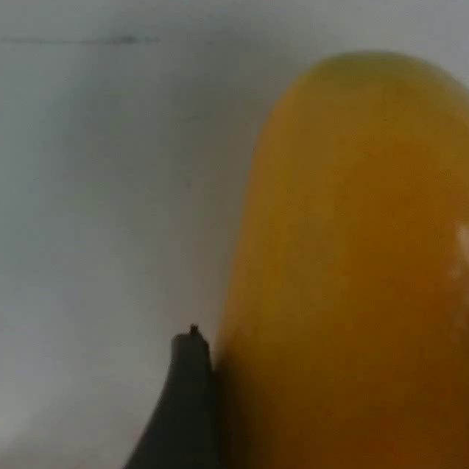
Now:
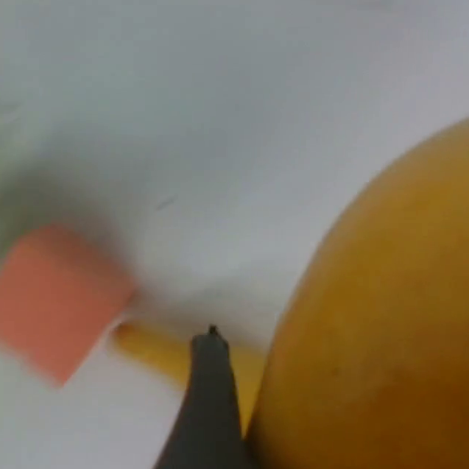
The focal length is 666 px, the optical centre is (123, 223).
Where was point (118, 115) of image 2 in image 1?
out of view
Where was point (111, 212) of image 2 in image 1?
out of view
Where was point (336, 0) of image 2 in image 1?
[37, 64]
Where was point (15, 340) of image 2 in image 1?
out of view
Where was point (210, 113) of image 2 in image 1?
out of view
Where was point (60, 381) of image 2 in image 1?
out of view
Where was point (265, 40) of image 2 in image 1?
out of view
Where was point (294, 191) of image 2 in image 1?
[67, 314]
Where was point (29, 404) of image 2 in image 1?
out of view
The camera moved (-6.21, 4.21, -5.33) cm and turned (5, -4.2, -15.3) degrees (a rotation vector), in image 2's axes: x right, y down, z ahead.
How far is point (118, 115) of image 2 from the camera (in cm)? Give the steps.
In image 1: out of view, so can't triangulate
Estimated depth ≈ 21.6 cm
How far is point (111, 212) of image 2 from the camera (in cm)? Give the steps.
In image 1: out of view, so can't triangulate
Estimated depth ≈ 22.2 cm
